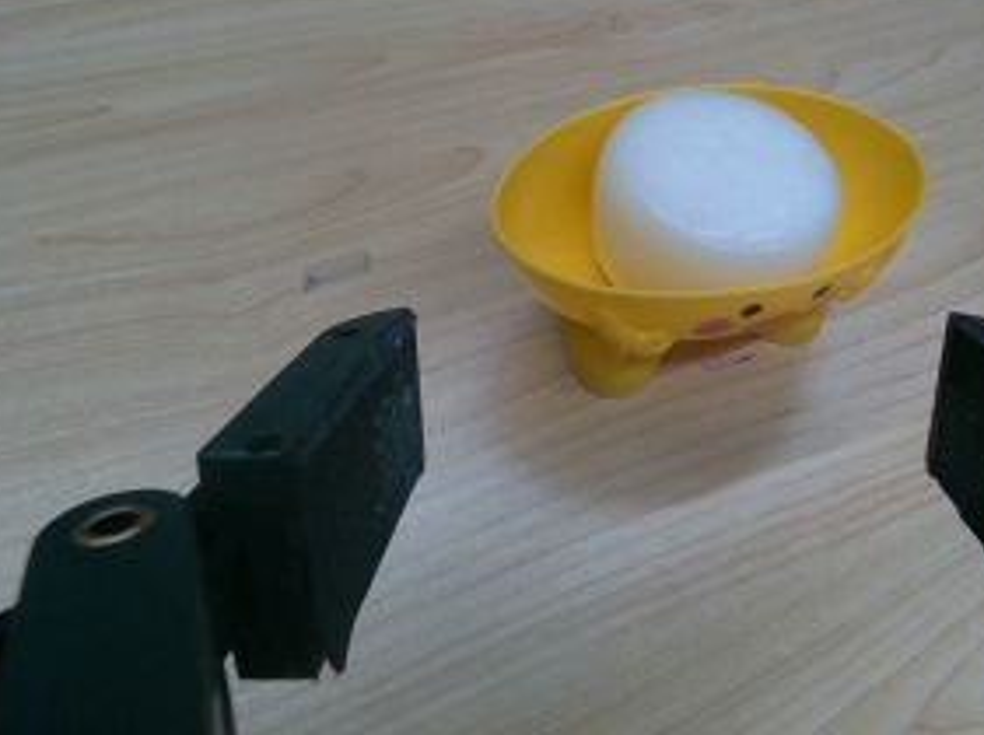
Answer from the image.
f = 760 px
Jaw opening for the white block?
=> About 64 millimeters
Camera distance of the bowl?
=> About 211 millimeters
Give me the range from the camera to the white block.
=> About 190 millimeters
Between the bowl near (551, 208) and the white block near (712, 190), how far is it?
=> About 47 millimeters
